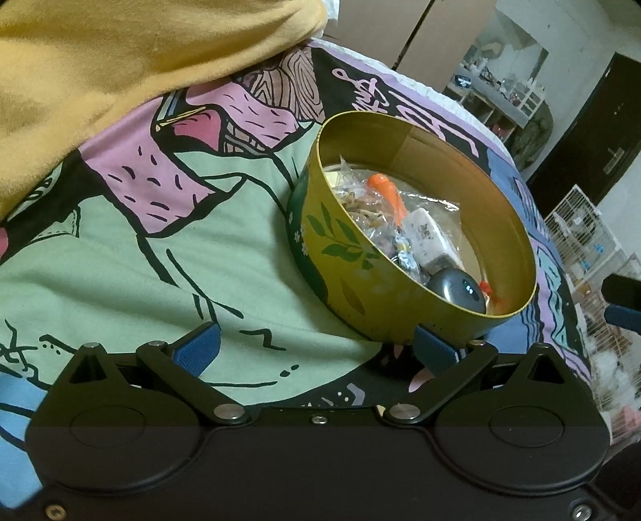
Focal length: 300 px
(1) What is the Euclidean distance between the white box near (427, 238) and the patterned bedspread near (132, 256)? Answer in a sentence.
Solution: They're about 0.245 m apart.
(2) depth from camera for the white box near (427, 238)
Tell me briefly.
Solution: 0.254 m, roughly.
(3) From this vantage point, how far off is the patterned bedspread near (132, 256)? Tell me briefly.
Solution: 0.194 m, roughly.
